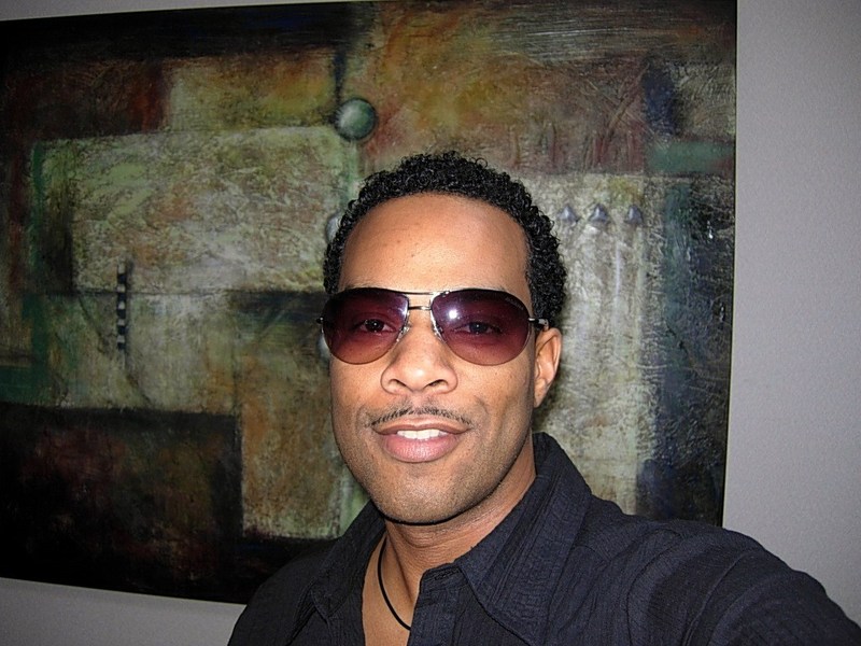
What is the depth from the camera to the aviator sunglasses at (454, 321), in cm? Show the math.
Opposite edges: (319, 323), (550, 326)
Physical span across the line of sight ≈ 15.6 cm
Apparent span = √((550 - 319)² + (326 - 323)²) = 231 px
Focal length ≈ 890 px
Distance from the camera = focal length · physical span / apparent span = 890 · 15.6 / 231 = 60.1 cm
